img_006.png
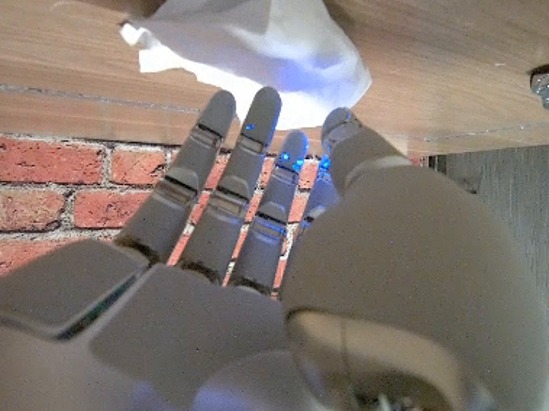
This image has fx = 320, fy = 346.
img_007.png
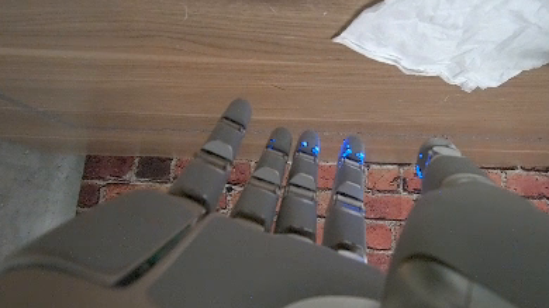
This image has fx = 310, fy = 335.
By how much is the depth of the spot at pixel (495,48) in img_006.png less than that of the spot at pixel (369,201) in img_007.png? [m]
0.589 m.
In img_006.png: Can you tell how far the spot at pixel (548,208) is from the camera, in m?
1.530 m.
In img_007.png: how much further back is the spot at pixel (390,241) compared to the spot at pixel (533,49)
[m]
0.509 m.
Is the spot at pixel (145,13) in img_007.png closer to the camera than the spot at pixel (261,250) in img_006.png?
No.
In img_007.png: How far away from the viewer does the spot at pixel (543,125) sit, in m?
0.443 m.
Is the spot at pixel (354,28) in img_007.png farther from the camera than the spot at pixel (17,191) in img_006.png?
No.
